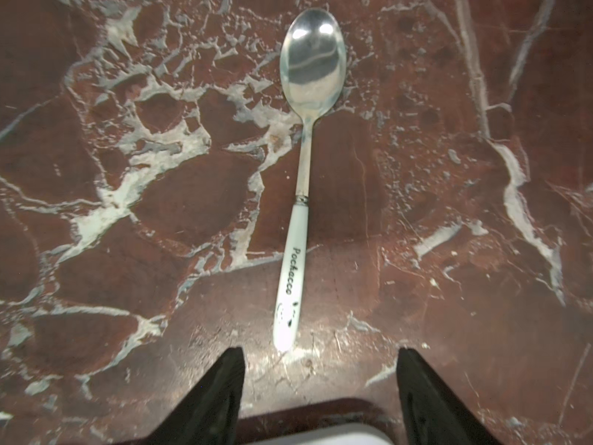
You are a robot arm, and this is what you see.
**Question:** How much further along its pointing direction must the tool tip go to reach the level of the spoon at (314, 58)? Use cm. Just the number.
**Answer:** 9.3

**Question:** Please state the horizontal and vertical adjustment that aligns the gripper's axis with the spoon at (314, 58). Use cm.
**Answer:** left: 0.4 and up: 10.0

